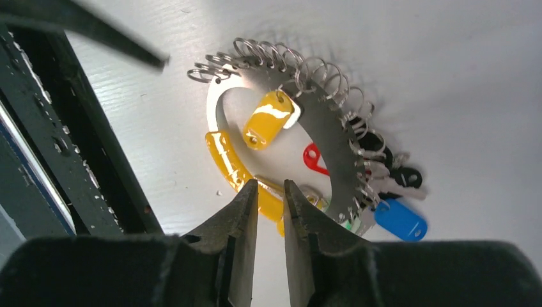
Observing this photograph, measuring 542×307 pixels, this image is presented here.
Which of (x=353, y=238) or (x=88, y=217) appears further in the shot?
(x=88, y=217)

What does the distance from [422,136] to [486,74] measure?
50mm

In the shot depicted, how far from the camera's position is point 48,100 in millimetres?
218

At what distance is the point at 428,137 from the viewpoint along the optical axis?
183 mm

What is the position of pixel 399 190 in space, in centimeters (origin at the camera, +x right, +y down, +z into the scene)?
(9.1, 2.7, 19.8)

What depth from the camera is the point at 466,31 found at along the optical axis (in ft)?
0.511

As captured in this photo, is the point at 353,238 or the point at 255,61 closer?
the point at 353,238

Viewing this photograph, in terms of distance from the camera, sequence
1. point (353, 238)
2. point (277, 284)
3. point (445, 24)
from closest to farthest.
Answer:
1. point (353, 238)
2. point (445, 24)
3. point (277, 284)

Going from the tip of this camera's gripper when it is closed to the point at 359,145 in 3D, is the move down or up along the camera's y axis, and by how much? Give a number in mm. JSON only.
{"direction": "up", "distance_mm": 23}

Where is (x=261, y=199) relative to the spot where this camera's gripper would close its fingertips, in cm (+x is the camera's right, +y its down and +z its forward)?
(-0.7, 1.8, 6.2)

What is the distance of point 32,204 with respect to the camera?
0.264m

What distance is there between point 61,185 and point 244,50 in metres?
0.214

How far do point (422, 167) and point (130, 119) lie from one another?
222 mm

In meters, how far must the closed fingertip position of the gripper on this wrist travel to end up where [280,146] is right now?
0.059

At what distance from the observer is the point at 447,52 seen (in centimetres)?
16.1

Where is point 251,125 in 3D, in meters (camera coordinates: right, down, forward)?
(-0.015, -0.020, 0.189)

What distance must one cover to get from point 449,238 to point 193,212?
20.9 centimetres

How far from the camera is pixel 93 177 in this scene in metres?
0.244

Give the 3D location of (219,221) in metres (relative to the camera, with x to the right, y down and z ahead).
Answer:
(-0.017, 0.022, 0.089)

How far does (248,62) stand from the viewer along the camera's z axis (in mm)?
180

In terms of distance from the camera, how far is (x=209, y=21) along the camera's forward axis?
0.580 ft

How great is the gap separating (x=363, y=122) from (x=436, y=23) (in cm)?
6.9

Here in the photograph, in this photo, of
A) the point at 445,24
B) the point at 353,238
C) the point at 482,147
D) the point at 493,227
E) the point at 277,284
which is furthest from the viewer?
the point at 277,284

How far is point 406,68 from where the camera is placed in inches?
6.64

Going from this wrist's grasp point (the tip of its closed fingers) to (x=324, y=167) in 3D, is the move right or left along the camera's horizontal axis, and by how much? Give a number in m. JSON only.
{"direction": "right", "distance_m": 0.039}

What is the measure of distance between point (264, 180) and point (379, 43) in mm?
124

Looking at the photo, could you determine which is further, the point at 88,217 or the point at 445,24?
the point at 88,217
